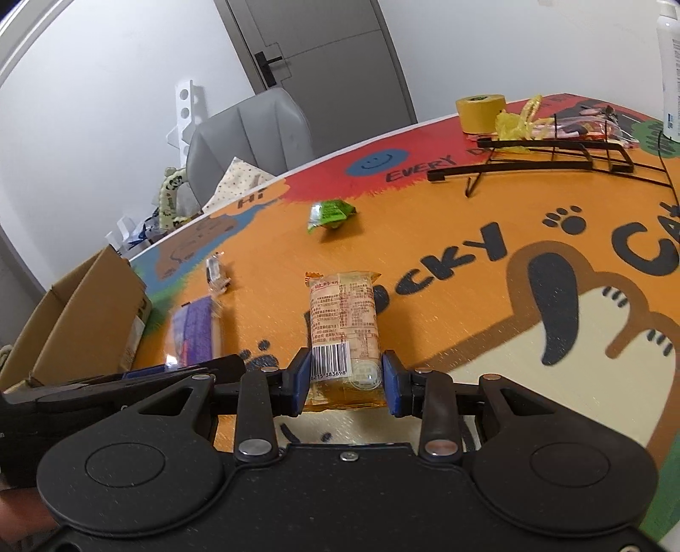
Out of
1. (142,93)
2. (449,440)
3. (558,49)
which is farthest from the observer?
(142,93)

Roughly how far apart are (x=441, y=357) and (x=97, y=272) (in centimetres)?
33.2

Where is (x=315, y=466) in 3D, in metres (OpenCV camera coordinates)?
(-0.006, 0.035, 0.053)

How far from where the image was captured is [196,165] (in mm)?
959

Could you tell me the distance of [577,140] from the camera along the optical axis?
0.289 meters

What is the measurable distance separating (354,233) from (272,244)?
3.99 inches

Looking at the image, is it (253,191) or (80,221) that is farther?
(80,221)

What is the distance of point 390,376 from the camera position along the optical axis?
0.111 metres

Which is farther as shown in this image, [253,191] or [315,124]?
[315,124]

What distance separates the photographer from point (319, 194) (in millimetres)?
420

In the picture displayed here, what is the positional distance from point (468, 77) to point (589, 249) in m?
1.165

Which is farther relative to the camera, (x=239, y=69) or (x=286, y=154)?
(x=239, y=69)

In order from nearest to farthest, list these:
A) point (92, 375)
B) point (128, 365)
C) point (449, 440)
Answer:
1. point (449, 440)
2. point (92, 375)
3. point (128, 365)

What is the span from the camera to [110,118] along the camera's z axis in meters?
1.399

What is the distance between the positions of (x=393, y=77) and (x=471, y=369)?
6.520ft

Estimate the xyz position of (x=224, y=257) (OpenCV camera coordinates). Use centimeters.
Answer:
(-15.5, -3.0, 37.5)

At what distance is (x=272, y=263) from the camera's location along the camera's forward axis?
1.056ft

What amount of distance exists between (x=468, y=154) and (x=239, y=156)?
0.878 metres

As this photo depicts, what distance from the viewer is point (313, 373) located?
133mm

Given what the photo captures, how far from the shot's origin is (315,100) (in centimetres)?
168.0

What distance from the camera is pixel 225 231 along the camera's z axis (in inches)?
17.47

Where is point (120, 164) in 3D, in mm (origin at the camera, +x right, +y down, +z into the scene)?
(-1508, -773, 1591)

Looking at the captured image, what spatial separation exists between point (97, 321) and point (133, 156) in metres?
1.971
